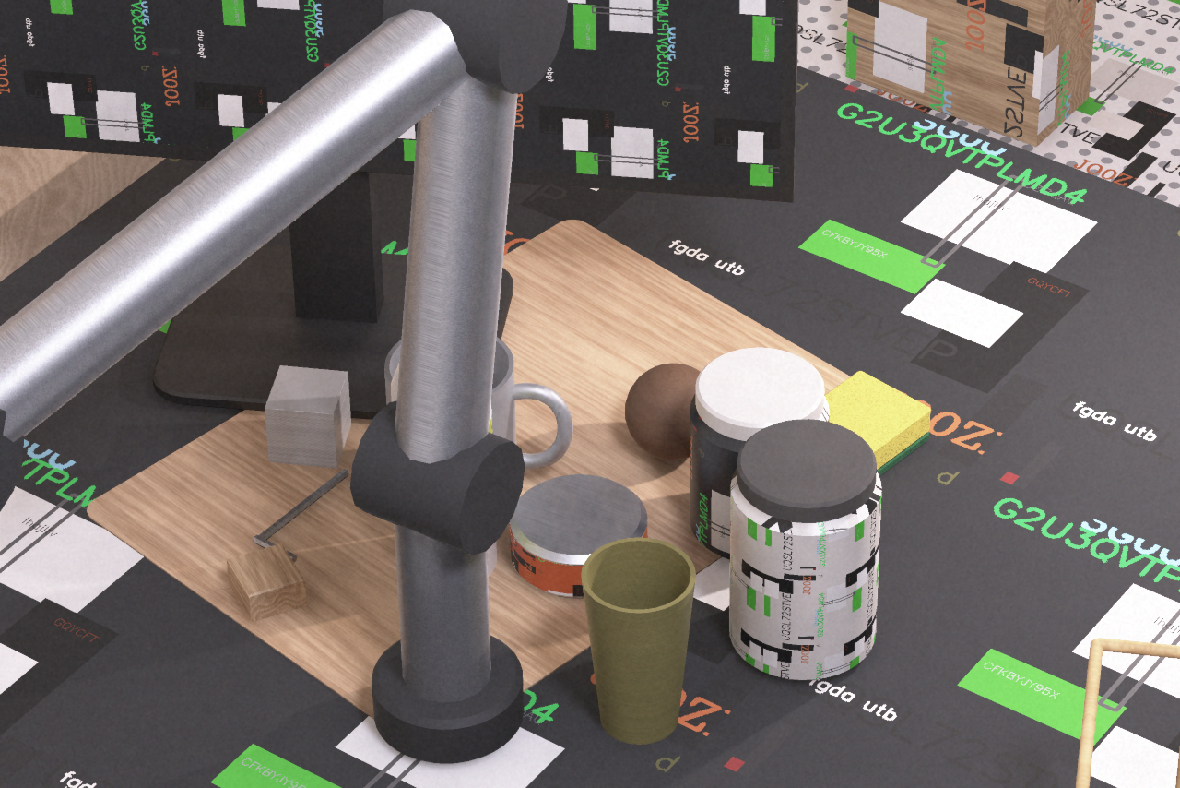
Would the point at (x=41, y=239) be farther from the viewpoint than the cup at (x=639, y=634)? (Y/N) Y
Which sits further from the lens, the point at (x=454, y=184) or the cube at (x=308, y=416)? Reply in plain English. The cube at (x=308, y=416) is more distant.
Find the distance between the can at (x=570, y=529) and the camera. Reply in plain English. Approximately 249cm.
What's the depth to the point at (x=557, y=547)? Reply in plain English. Its depth is about 247cm.
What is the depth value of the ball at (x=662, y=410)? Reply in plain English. I'd estimate 255cm.
